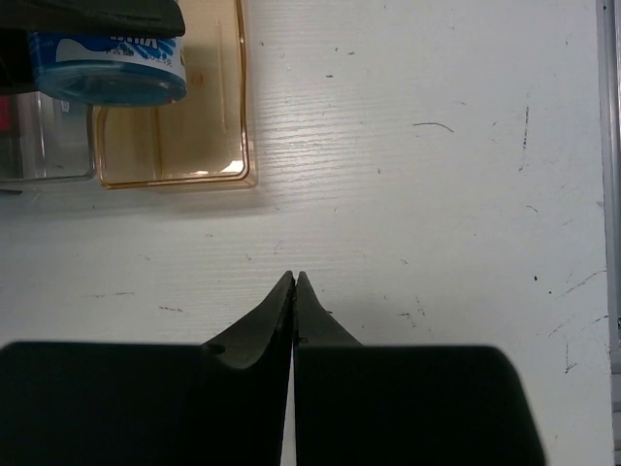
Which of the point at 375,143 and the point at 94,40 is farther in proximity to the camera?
the point at 375,143

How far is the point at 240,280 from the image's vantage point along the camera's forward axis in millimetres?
265

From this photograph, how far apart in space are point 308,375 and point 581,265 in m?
0.304

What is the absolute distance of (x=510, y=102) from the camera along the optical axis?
0.264m

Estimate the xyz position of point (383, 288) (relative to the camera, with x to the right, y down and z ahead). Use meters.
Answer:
(0.051, 0.035, 0.266)

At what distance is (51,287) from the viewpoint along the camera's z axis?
263mm

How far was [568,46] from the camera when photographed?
263mm

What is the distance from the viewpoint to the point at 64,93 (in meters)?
0.168

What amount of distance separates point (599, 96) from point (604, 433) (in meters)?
0.240

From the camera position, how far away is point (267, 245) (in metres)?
0.264

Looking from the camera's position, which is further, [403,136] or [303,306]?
[403,136]

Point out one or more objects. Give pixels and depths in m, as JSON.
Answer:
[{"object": "tan-orange bin", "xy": [176, 146], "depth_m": 0.262}]

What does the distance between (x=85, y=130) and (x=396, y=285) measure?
24.1 cm

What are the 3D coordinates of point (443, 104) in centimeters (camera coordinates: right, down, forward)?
(9.3, -9.4, 26.3)

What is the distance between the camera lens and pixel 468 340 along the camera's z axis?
268mm

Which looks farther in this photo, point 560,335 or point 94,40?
point 560,335

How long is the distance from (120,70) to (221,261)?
0.140 metres

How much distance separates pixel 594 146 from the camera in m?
0.265
